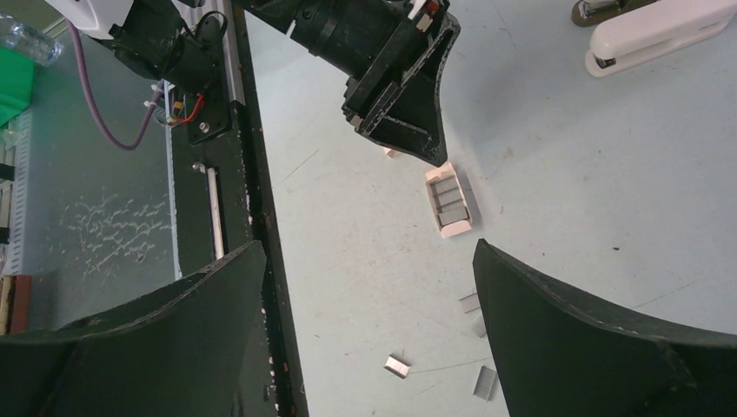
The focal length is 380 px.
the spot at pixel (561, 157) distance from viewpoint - 0.341 meters
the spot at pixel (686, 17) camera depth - 0.290 meters
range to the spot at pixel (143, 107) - 0.586 meters
